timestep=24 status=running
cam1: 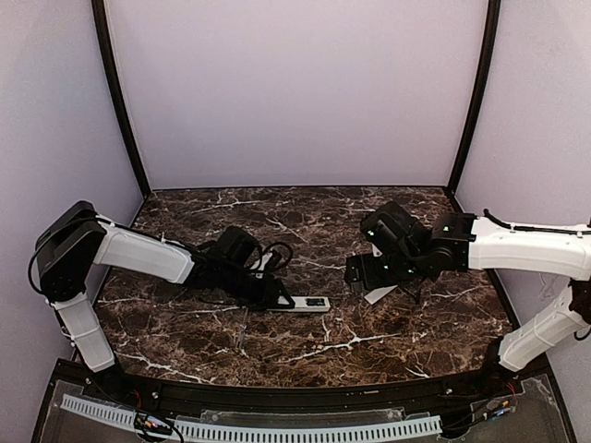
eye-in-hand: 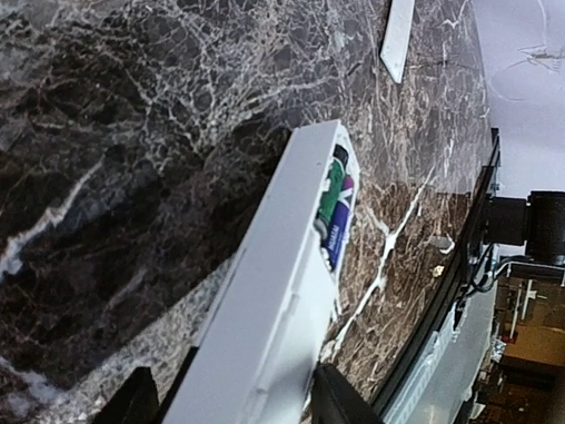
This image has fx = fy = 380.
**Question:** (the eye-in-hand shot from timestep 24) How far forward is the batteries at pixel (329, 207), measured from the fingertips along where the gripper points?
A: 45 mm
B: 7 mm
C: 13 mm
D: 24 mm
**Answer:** A

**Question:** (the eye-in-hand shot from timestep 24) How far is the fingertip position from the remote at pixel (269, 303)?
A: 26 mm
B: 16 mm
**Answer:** A

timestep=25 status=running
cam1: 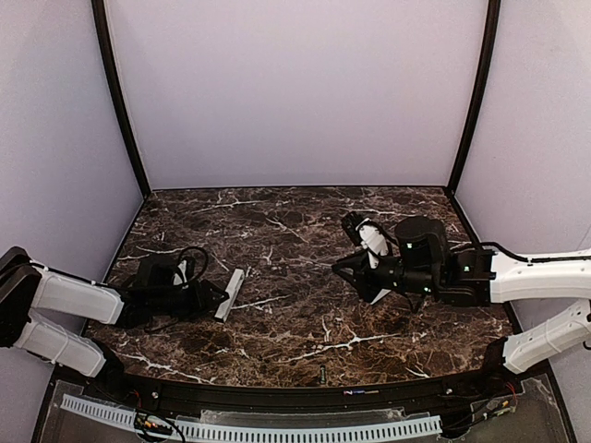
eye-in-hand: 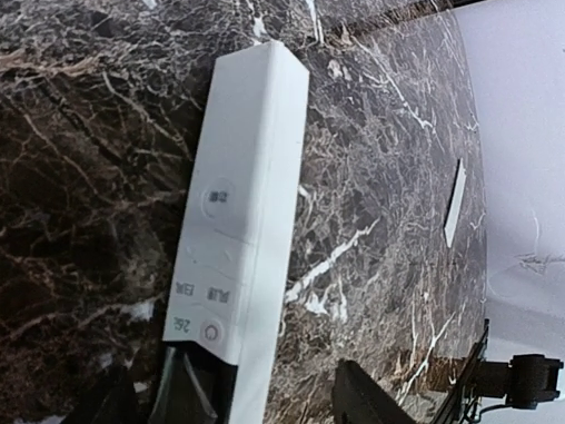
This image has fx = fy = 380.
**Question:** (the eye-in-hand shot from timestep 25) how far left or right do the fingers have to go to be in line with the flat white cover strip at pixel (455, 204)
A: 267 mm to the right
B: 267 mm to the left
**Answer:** A

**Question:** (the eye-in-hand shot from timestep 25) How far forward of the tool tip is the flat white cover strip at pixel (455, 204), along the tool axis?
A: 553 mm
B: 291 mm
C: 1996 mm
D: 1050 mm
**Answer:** B

